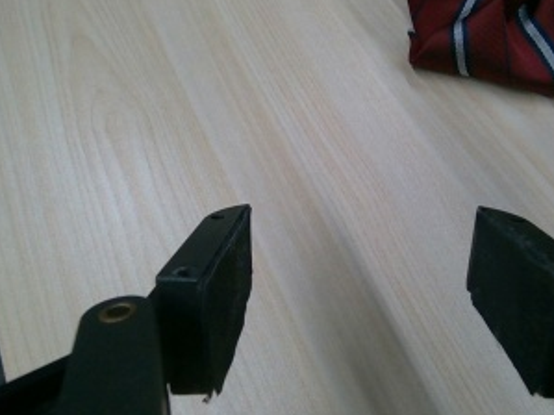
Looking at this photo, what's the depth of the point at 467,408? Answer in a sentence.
I'd say 13.6 centimeters.
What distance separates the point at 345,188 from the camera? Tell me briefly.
16.7 centimeters or so.
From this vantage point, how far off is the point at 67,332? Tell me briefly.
16.6 centimeters.
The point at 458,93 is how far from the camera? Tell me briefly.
17.2 centimeters.
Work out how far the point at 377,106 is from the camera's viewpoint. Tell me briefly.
Roughly 17.5 centimeters from the viewpoint.
